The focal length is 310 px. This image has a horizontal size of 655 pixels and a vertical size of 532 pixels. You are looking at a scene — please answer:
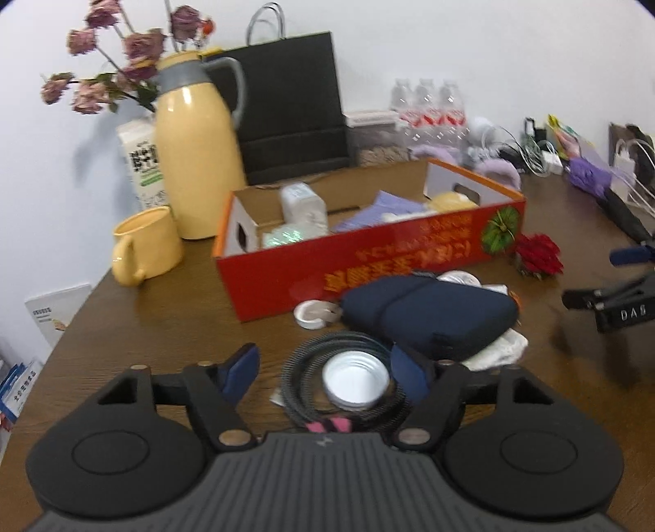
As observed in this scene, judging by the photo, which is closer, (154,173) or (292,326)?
(292,326)

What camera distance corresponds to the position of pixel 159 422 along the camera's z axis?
0.058 meters

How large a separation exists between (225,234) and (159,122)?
0.265m

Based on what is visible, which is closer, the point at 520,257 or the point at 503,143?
the point at 520,257

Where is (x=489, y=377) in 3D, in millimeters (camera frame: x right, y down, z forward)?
(55, 35, 88)

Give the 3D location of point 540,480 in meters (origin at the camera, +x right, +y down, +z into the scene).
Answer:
(0.041, 0.040, 0.037)

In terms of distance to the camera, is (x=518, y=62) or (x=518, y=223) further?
(x=518, y=62)

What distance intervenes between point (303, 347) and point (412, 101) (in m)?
0.636

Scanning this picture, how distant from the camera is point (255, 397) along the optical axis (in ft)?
0.668

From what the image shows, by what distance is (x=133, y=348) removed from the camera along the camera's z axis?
0.262m

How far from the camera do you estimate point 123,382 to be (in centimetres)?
7.7

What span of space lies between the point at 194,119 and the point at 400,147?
39.3cm

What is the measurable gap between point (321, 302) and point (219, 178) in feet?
0.951

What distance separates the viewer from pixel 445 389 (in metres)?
0.081

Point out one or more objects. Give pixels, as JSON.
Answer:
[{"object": "coiled black cable", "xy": [296, 379]}, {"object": "purple cloth", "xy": [380, 206]}]

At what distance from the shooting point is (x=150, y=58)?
353mm

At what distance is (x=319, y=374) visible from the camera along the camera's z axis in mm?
215

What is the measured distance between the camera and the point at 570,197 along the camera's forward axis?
1.515ft
